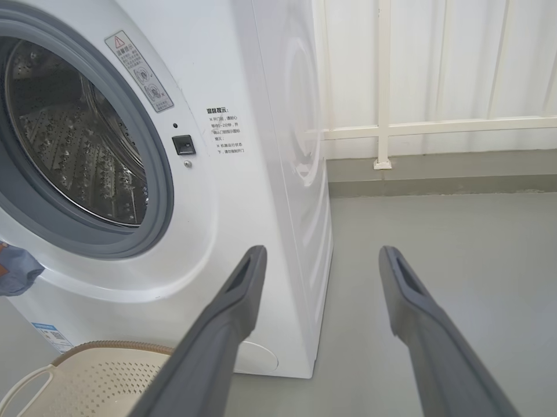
Which one is farther, camera-wise: the white railing seen at [383, 86] or the point at [376, 391]? Answer: white railing seen at [383, 86]
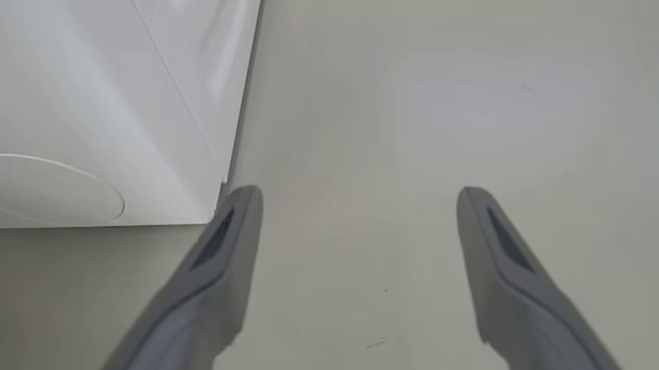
Which one is farther, camera-wise: the point at [138, 99] or the point at [227, 135]? Answer: point at [227, 135]
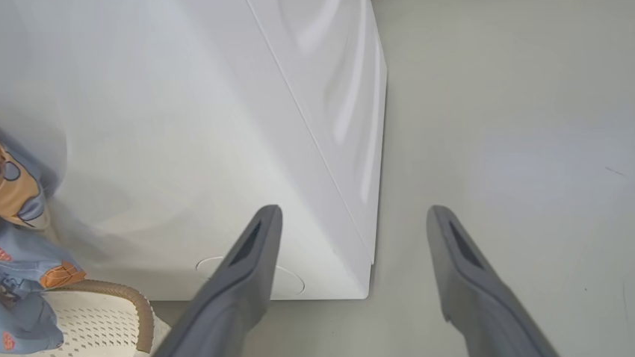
Which one is farther, camera-wise: the washing machine seen at [162, 75] or the point at [196, 214]? Answer: point at [196, 214]
